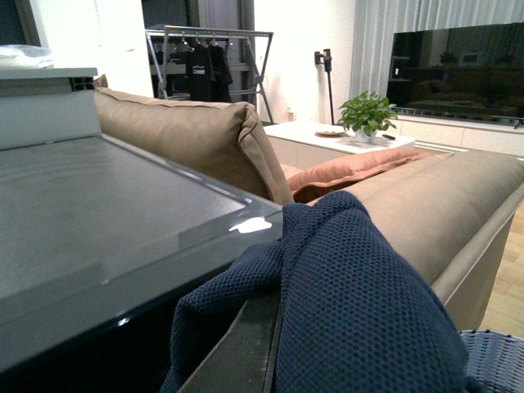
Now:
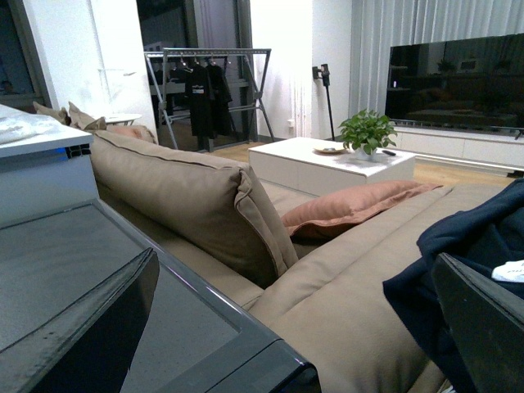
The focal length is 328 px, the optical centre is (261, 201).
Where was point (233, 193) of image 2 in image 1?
[238, 130]
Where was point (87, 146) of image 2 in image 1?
[91, 80]
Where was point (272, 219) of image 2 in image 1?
[274, 166]
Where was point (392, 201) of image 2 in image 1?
[392, 165]
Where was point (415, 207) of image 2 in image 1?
[416, 167]
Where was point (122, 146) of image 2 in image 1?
[124, 100]
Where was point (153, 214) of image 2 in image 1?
hidden
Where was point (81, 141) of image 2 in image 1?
[85, 73]
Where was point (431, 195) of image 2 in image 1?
[432, 159]
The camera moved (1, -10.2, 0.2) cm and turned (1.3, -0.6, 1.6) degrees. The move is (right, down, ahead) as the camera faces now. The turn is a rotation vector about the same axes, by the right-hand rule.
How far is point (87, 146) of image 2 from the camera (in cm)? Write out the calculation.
Match in image 1: (91, 80)
Lens distortion: small
Without the rotation = (91, 80) rotated by (-1.3, 0.6, -1.6) degrees = (93, 94)
Shift in y = 94 - 146 = -52 px
Pixels from centre = 94 - 201 = -107 px
Depth = (focal length * move down - pixels from centre * move ahead) / shift = (328 * (-10.2) - (-107) * 0.2) / (-52) = (-3345.6 - (-21.4)) / (-52) = -3324.2 / (-52) = 63.9 cm
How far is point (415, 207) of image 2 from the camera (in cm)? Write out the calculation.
Match in image 1: (416, 167)
Lens distortion: small
Without the rotation = (416, 167) rotated by (-1.3, 0.6, -1.6) degrees = (419, 170)
Shift in y = 170 - 207 = -37 px
Pixels from centre = 170 - 201 = -31 px
Depth = (focal length * move down - pixels from centre * move ahead) / shift = (328 * (-10.2) - (-31) * 0.2) / (-37) = (-3345.6 - (-6.2)) / (-37) = -3339.4 / (-37) = 90.3 cm
